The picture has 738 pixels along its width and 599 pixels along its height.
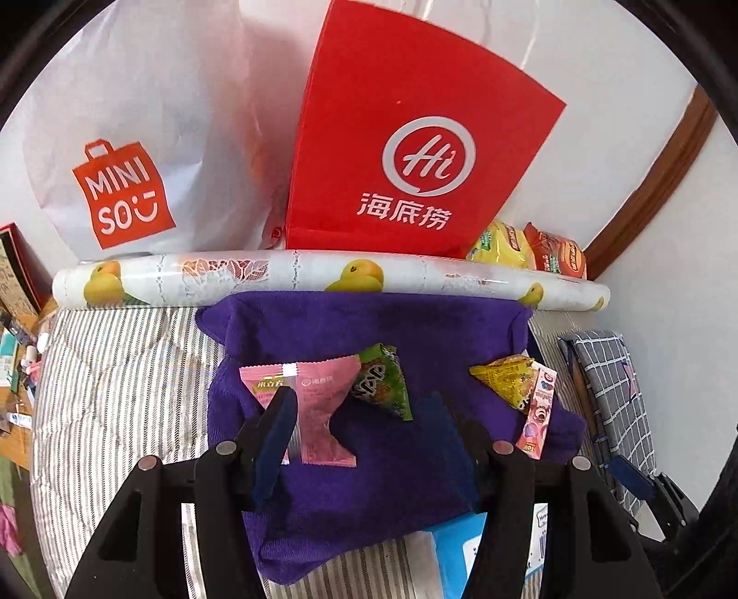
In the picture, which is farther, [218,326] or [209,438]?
[218,326]

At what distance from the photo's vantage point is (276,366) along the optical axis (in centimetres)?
18.4

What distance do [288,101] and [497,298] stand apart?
1.094ft

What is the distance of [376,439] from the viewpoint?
0.224 meters

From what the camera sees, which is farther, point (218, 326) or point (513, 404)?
point (513, 404)

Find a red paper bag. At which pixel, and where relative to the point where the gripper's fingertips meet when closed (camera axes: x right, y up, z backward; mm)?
(406, 138), offset (35, 183, -65)

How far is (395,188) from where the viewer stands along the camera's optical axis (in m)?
0.241

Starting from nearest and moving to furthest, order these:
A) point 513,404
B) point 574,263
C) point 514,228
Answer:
point 513,404, point 514,228, point 574,263

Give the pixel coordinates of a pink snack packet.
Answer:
[318, 406]

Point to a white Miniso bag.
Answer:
(125, 152)

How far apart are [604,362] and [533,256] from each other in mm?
224

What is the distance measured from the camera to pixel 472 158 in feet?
0.702

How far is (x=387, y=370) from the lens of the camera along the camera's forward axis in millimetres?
210

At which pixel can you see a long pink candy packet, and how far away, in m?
(538,410), 0.245 m

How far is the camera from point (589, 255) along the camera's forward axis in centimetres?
53.1

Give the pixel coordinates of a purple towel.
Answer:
(378,470)

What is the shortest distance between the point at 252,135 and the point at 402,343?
249 mm

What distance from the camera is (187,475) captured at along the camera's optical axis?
0.064 meters

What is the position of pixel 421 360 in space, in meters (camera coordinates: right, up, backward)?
(0.058, -0.040, -0.281)

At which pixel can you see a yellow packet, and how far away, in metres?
[508,380], 0.261 metres

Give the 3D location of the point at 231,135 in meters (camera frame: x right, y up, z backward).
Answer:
(-0.102, 0.143, -0.167)

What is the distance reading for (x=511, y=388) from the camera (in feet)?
0.854

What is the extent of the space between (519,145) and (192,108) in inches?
10.72
